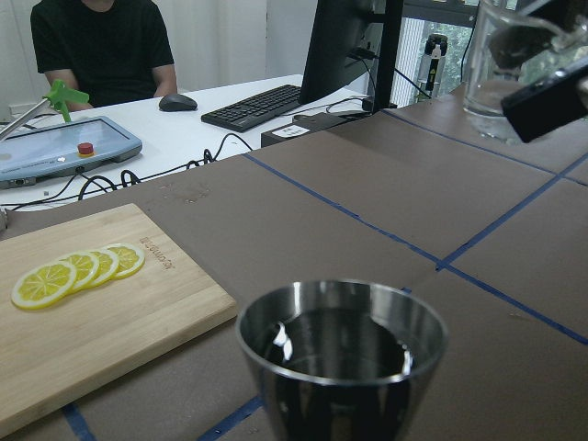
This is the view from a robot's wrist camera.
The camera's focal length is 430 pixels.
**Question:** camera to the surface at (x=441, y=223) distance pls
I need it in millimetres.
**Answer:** 590 millimetres

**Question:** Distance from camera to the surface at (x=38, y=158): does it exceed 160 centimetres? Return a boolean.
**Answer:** False

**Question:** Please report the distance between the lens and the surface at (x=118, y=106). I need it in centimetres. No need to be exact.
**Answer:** 124 centimetres

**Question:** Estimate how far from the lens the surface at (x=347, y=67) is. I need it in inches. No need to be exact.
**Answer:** 41 inches

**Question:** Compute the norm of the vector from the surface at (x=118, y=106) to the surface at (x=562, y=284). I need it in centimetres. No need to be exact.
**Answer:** 118 centimetres

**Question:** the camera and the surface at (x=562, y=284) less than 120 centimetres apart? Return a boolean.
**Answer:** True

